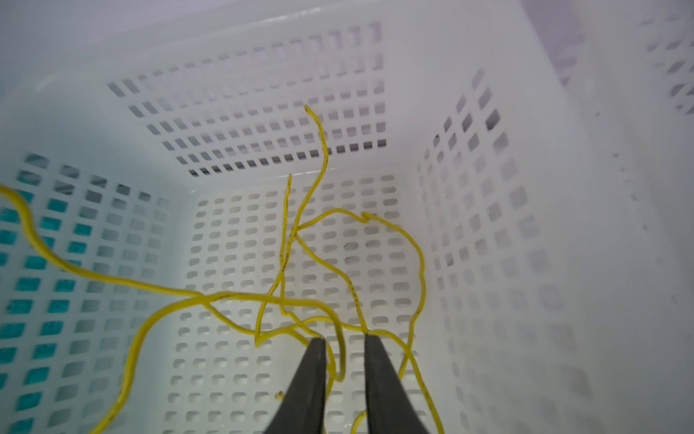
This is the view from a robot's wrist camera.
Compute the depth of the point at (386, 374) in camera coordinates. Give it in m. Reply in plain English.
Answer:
The point at (386, 374) has a depth from the camera of 0.072 metres.
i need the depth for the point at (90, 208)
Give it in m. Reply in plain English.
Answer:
The point at (90, 208) has a depth from the camera of 0.154 metres.
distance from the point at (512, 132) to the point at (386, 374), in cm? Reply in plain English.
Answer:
Going straight from the point at (512, 132) to the point at (386, 374) covers 8.7 centimetres.
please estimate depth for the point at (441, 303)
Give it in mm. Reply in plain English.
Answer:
Along the camera's viewing axis, the point at (441, 303) is 142 millimetres out.
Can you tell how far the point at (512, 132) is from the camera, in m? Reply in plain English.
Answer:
Relative to the camera, the point at (512, 132) sits at a depth of 0.086 metres.
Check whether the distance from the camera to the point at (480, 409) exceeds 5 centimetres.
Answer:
Yes
